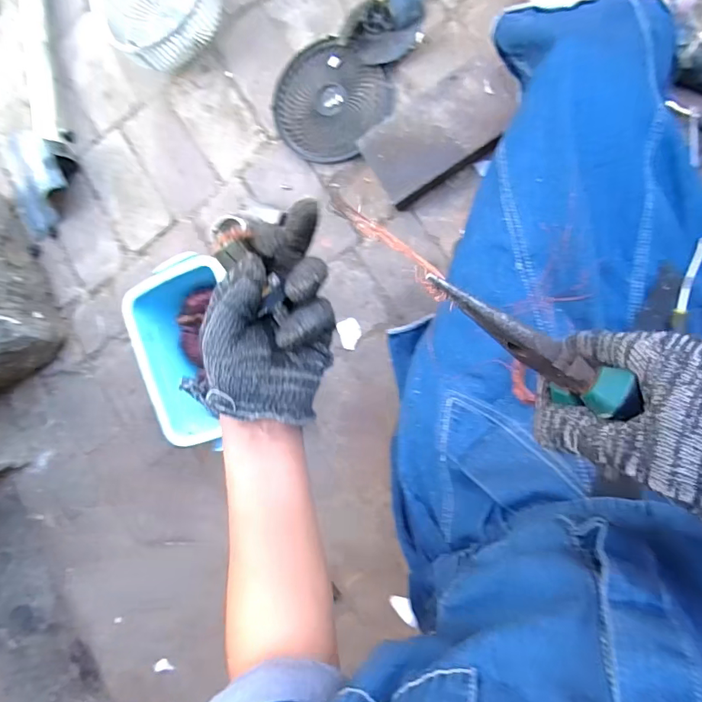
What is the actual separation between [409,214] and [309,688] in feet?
2.14

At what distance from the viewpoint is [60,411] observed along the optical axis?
983 millimetres

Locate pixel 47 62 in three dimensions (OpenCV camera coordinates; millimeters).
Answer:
(-593, -564, 906)

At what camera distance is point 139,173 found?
89.7 centimetres

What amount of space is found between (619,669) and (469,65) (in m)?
0.73

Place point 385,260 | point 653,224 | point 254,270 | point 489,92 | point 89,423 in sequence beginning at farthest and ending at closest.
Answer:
point 89,423 → point 385,260 → point 489,92 → point 653,224 → point 254,270

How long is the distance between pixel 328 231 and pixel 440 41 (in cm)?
34.0

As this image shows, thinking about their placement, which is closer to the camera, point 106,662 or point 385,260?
point 385,260

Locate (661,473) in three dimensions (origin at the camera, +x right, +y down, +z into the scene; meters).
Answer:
(0.126, 0.050, 0.189)

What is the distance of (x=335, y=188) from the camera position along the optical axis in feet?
2.57

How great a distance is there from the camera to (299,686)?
0.29 m

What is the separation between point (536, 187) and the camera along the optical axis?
383mm

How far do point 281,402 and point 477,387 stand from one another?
0.18m

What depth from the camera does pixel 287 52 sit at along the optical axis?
2.642ft

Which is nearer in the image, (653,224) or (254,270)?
(254,270)

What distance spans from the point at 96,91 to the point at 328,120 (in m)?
0.47

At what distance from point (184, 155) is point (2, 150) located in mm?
450

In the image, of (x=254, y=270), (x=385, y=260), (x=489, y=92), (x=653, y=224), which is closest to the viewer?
(x=254, y=270)

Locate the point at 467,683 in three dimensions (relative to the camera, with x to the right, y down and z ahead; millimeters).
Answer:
(53, 153, 213)

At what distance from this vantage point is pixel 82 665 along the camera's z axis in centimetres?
98.1

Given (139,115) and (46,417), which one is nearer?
(139,115)

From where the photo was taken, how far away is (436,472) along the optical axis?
1.443 ft

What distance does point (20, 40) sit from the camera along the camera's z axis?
916 mm
